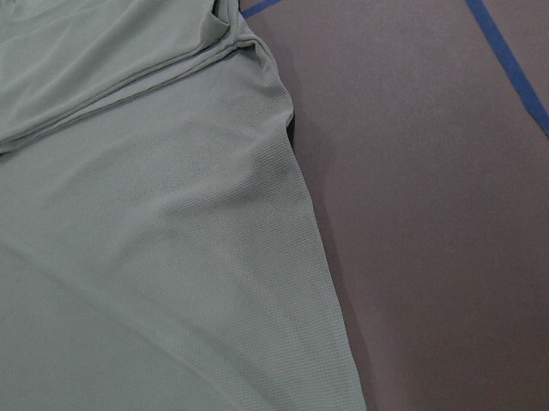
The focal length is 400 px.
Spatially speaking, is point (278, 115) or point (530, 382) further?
point (278, 115)

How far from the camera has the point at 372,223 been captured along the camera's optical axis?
0.275 meters

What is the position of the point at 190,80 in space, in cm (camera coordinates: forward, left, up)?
(37.2, 7.9, 11.7)

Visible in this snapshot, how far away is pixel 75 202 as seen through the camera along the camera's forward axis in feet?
1.223

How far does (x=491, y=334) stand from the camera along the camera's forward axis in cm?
23.2

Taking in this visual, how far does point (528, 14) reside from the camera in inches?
10.94

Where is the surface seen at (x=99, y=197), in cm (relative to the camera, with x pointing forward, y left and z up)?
(36.6, 16.2, 0.6)

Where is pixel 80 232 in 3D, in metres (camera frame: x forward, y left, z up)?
(0.361, 0.178, -0.026)

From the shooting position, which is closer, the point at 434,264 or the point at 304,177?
the point at 434,264

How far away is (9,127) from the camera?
0.432 metres

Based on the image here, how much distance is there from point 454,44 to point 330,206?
0.150 m

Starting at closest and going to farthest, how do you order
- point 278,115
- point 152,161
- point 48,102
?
point 278,115, point 152,161, point 48,102

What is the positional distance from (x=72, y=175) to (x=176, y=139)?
116 millimetres

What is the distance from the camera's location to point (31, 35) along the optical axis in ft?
1.577

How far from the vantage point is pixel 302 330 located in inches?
10.61

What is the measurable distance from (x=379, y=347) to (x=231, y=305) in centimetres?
10.8

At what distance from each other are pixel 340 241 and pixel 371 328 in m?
0.061

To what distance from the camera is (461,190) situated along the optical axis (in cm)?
26.0

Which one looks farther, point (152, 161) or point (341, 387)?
point (152, 161)

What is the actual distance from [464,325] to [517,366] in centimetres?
3.3

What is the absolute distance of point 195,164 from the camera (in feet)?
1.123

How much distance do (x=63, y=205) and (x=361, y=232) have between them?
280mm

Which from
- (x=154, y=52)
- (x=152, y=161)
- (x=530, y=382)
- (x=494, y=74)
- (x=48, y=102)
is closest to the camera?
(x=530, y=382)
